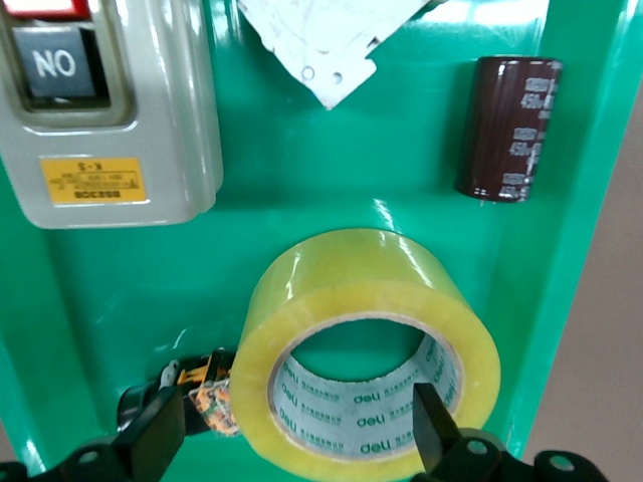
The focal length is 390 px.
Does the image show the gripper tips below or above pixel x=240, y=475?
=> above
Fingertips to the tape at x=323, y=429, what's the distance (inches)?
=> 1.6 inches
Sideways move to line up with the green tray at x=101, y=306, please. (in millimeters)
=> 103 millimeters left
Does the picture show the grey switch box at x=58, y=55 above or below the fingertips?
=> above
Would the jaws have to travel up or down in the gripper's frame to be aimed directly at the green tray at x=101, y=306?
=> up
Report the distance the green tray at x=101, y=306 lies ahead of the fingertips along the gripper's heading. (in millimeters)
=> 35 millimeters
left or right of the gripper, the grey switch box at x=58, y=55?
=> left
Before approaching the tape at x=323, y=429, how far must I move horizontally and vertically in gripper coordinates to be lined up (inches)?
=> 0.4 inches right, then 1.2 inches down
